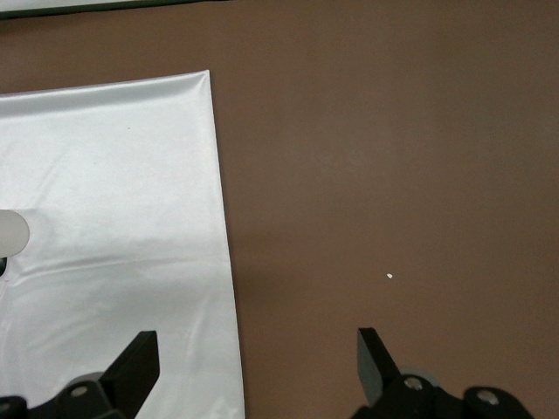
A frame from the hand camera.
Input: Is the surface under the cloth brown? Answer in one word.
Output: Yes
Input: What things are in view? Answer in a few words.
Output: White cloth, brown surface, black gripper fingers, rounded pale object
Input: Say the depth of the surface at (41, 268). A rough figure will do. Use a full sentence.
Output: Measured from the camera, the surface at (41, 268) is 63 centimeters away.
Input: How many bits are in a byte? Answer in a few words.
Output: Eight bits
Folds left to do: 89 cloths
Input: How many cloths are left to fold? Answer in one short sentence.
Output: There are 89 cloths left to fold.
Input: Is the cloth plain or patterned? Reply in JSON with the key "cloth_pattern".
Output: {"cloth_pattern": "plain"}
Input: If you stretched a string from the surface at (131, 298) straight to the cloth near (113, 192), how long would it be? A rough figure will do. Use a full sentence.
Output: Measured point to point, the surface at (131, 298) and the cloth near (113, 192) are 20 centimeters apart.
